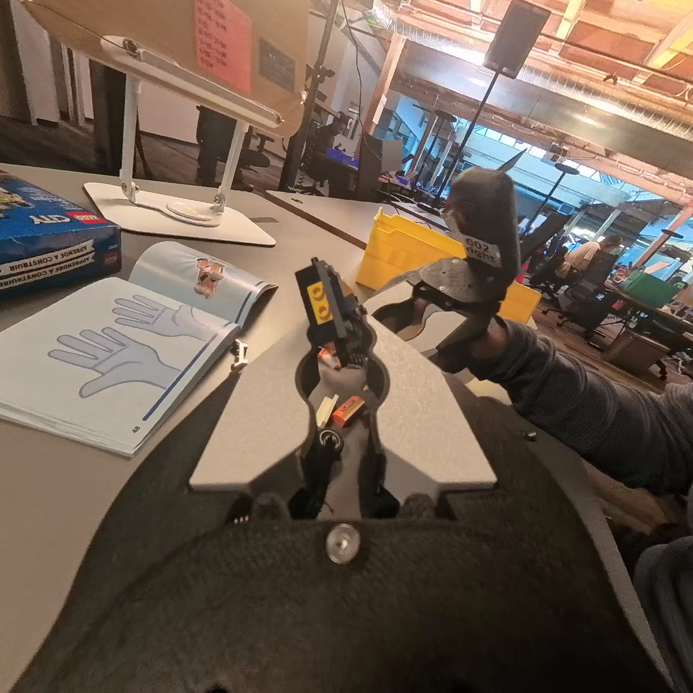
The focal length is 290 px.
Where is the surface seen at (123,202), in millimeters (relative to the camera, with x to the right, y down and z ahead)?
(-299, -193, 389)

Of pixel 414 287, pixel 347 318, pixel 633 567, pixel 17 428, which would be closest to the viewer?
pixel 347 318

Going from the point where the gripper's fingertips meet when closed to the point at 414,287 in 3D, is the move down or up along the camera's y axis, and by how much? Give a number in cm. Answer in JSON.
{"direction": "up", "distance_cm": 4.1}

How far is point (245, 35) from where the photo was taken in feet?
1.223

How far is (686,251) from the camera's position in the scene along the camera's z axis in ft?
14.542

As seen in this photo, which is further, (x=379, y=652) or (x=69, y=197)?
(x=69, y=197)

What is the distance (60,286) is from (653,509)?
7.920 ft

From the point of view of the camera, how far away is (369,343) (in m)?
0.124

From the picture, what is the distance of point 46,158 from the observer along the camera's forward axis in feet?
7.222

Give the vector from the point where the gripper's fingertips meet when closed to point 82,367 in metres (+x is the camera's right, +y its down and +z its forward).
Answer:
(-0.155, 0.027, 0.018)

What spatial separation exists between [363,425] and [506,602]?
7.35 inches

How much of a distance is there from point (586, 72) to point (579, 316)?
343.3cm

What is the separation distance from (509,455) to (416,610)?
0.041 meters

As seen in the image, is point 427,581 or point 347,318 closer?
point 427,581

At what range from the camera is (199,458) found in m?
0.068

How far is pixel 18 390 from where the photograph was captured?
0.150 metres

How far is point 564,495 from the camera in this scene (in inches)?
2.45

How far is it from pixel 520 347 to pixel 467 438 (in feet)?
0.936

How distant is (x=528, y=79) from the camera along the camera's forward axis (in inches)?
170.75

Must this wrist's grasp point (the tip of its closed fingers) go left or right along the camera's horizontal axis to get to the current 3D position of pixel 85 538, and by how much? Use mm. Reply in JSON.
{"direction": "left", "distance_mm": 107}

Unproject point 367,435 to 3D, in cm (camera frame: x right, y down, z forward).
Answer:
(1.6, 6.8, 22.3)

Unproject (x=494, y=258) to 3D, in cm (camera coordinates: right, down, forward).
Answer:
(12.7, -7.5, 24.9)

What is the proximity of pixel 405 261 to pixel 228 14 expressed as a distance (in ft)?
1.211

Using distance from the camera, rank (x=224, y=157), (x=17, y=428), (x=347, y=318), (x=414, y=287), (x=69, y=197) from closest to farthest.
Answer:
1. (x=347, y=318)
2. (x=17, y=428)
3. (x=414, y=287)
4. (x=69, y=197)
5. (x=224, y=157)

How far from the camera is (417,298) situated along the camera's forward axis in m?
0.285

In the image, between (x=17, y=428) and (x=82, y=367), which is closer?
(x=17, y=428)

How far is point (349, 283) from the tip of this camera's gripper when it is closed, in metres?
0.333
